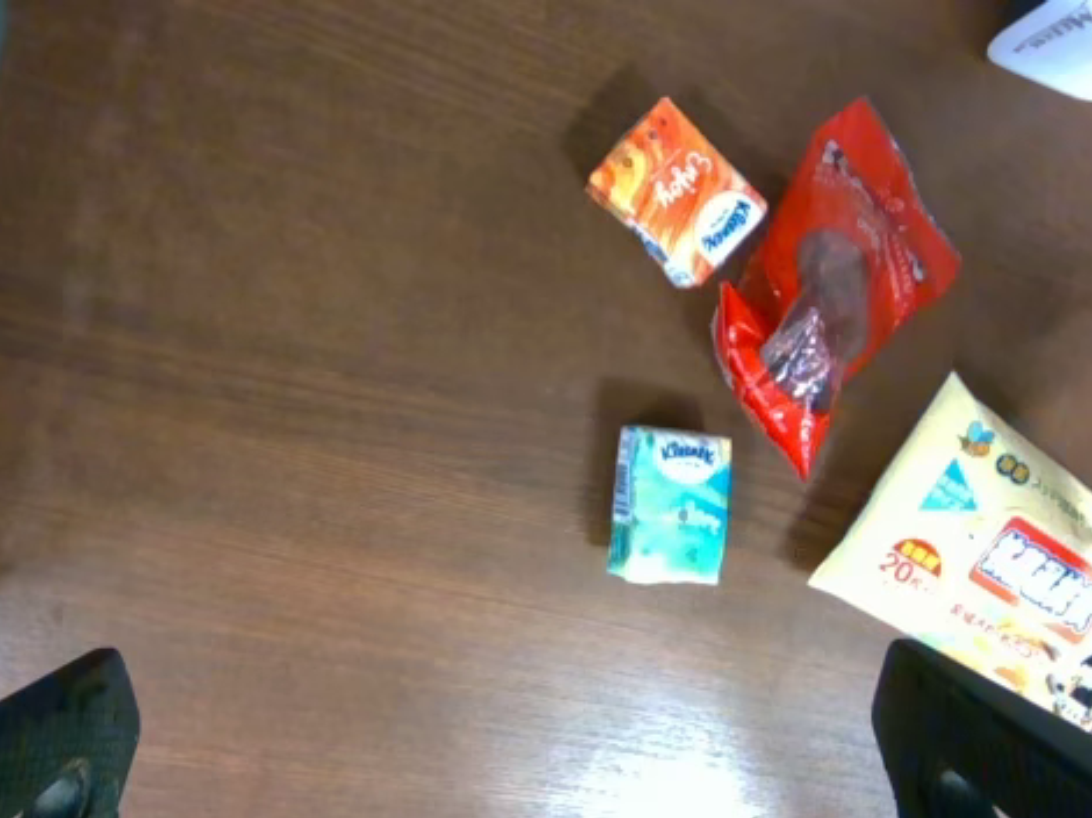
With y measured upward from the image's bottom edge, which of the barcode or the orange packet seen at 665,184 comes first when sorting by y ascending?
The barcode
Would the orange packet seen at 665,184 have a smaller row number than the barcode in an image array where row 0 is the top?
Yes
